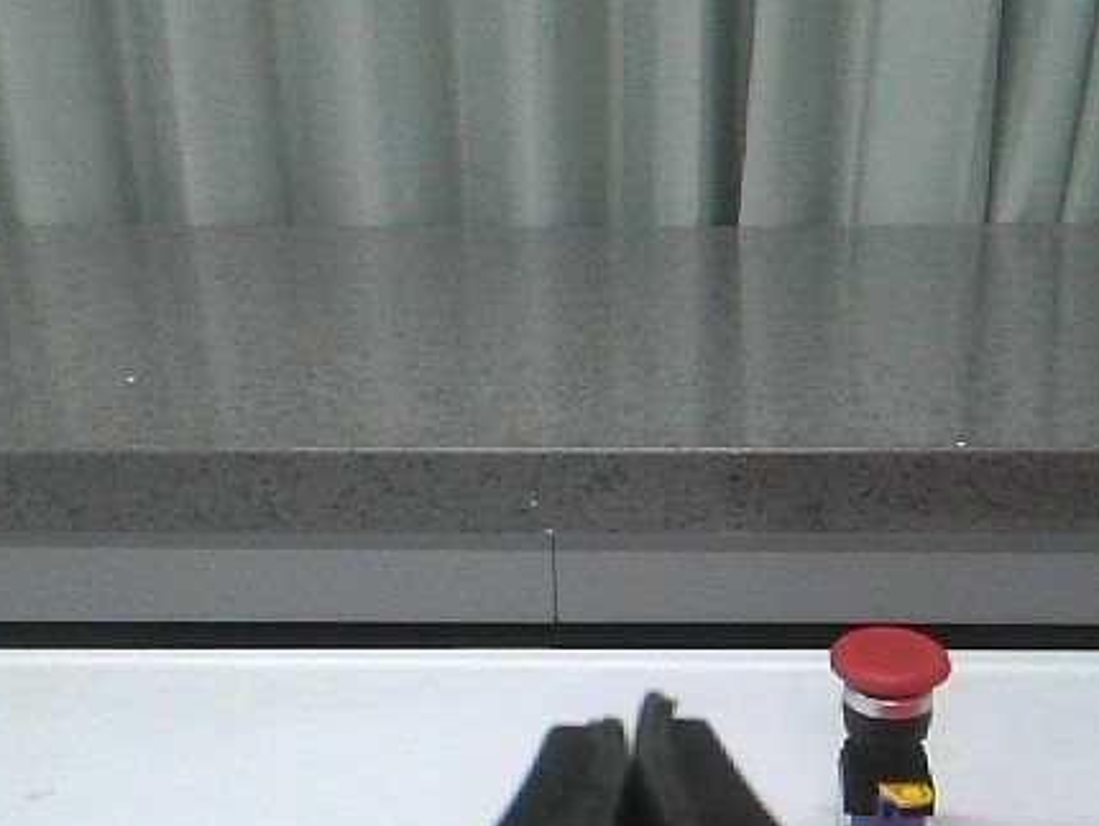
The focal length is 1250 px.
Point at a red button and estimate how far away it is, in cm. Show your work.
Position in the image: (888, 661)
Opposite edges: (831, 663), (949, 663)
Apparent size = 949 - 831 = 118 px
Actual size: about 3.7 cm
Distance from the camera = focal length * actual size / apparent size = 1250 * 3.7 / 118 = 39.2 cm
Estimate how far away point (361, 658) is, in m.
0.572
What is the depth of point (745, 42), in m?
1.070
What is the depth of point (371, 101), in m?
1.071
